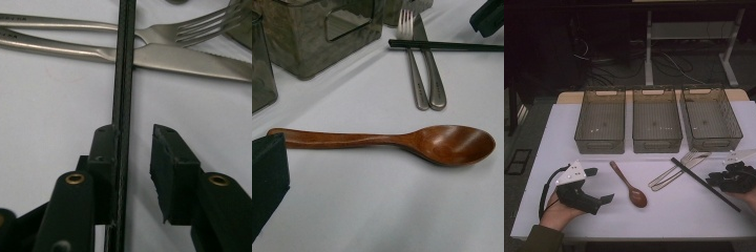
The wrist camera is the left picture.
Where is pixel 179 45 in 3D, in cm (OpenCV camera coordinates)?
(3.7, -5.5, 15.9)

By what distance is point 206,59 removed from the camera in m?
0.152

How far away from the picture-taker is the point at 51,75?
0.520 ft

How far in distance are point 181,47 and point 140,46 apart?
2.9 cm

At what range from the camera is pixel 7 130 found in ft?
0.467

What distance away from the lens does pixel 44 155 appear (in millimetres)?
134

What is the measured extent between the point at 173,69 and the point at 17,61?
0.374ft

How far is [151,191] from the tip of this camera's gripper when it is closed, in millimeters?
33

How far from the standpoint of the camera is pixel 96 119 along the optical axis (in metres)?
0.143

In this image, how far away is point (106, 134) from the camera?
9.1 centimetres

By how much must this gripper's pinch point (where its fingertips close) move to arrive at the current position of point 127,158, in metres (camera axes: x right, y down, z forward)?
(-0.001, 0.011, 0.012)

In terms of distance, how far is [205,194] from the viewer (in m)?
0.066

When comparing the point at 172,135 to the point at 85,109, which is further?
the point at 85,109

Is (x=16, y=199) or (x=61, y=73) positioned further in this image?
(x=61, y=73)

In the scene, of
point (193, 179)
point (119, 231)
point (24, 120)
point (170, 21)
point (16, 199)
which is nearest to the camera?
point (193, 179)

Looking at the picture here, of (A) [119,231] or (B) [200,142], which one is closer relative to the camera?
(A) [119,231]

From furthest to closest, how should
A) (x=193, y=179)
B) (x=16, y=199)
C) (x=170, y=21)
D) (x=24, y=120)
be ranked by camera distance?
1. (x=170, y=21)
2. (x=24, y=120)
3. (x=16, y=199)
4. (x=193, y=179)

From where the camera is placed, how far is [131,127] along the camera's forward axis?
138 millimetres

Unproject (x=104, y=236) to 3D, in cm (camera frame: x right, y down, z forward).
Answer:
(-0.9, 4.5, 9.3)

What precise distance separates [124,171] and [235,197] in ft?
0.222

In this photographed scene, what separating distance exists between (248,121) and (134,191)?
0.078m

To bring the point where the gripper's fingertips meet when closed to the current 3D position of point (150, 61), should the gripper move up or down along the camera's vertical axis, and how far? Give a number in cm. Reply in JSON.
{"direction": "up", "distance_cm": 5.0}

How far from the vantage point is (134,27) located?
0.567 ft

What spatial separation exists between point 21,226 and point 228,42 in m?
0.167

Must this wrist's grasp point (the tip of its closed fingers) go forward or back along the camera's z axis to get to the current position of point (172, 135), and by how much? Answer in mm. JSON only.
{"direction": "back", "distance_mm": 23}

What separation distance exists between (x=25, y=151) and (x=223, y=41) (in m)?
0.152

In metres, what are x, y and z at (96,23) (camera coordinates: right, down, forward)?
(-0.022, -0.077, 0.170)
